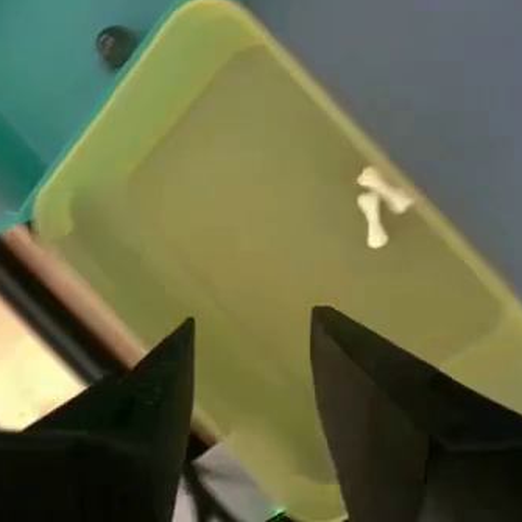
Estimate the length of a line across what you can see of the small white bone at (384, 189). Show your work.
True size ≈ 2.5 cm
Endpoints: (362, 171), (408, 209)
Size in pixels = √((408 − 362)² + (209 − 171)²) = 60 px
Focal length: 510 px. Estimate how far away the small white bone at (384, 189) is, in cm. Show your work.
Depth = focal length × true size / size in pixels = 510 × 2.5 / 60 = 21.2 cm
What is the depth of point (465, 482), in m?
0.054
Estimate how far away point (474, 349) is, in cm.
22.4
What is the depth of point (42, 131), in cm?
28.5
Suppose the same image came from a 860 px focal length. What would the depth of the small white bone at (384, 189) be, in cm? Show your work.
Depth = focal length × true size / size in pixels = 860 × 2.5 / 60 = 35.8 cm
